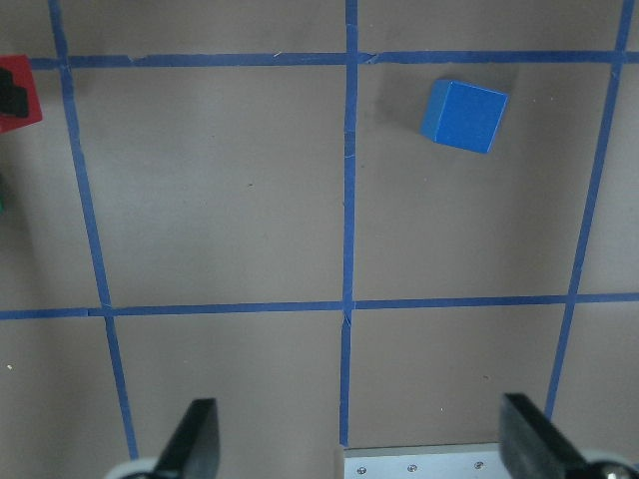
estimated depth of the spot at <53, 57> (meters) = 0.391
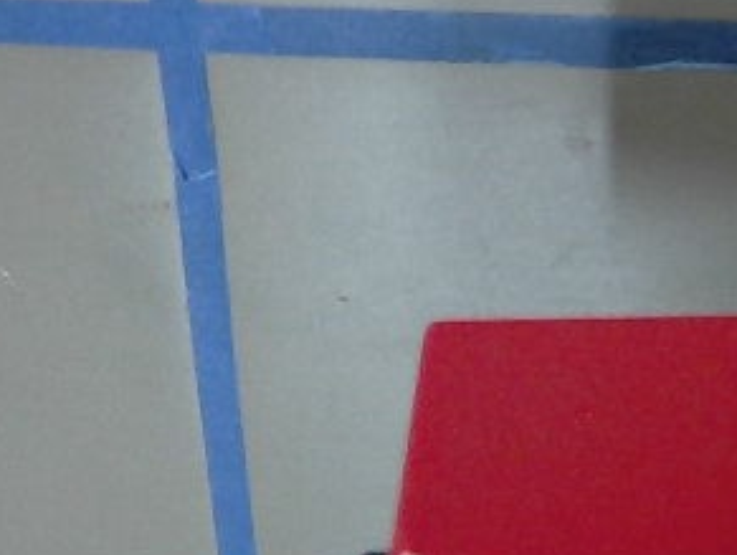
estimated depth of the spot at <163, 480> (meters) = 0.295
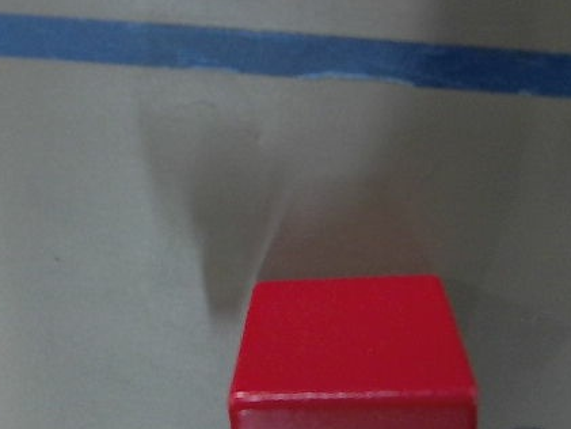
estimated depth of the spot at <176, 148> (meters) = 0.157
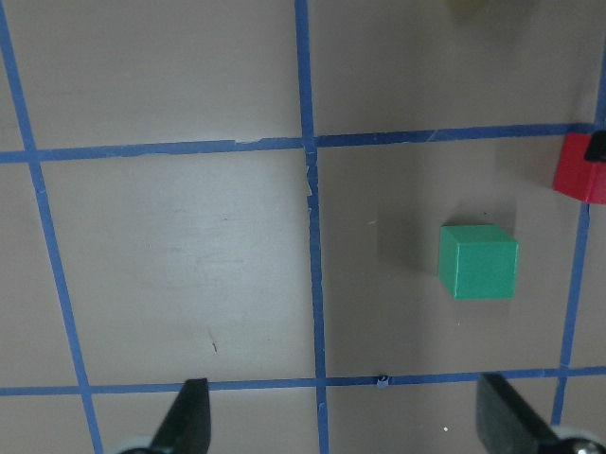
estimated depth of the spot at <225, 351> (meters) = 0.434
